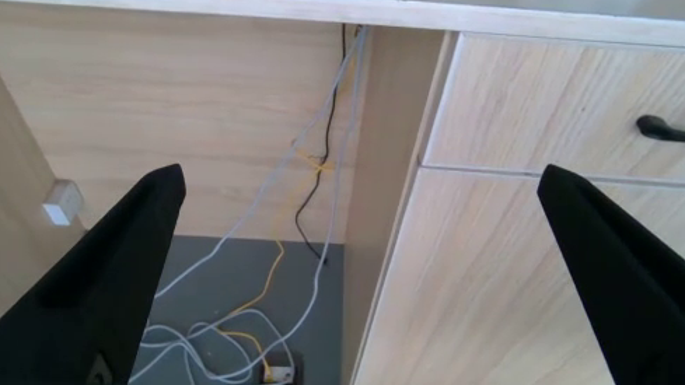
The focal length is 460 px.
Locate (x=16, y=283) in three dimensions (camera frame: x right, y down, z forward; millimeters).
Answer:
(-768, 215, 1085)

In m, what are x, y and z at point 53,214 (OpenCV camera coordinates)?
(-0.742, 0.058, 1.190)

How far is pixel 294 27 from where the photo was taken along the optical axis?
0.89 metres

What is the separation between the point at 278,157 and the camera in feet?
3.75

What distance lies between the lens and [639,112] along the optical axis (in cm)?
33.6

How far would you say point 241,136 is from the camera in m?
1.10

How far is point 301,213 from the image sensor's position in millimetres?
1292

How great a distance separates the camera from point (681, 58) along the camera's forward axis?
0.30 m

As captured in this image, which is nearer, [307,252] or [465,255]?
[465,255]

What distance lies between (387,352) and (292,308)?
61.2 cm

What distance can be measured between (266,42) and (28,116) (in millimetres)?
618

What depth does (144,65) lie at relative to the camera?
0.97 metres

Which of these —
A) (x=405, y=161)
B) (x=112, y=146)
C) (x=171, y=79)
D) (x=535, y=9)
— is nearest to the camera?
(x=535, y=9)

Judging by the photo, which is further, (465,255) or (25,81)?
(25,81)

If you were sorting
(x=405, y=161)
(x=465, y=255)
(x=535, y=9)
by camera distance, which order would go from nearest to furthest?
(x=535, y=9) → (x=405, y=161) → (x=465, y=255)

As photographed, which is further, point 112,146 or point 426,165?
point 112,146

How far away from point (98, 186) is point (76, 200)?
71 millimetres

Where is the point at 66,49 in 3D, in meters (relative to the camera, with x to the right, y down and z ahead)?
(-0.562, -0.291, 0.945)

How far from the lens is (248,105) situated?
1.03m

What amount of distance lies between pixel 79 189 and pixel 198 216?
12.69 inches

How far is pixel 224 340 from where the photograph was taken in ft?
3.94

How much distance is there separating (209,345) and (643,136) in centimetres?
109.9

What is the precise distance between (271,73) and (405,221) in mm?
627
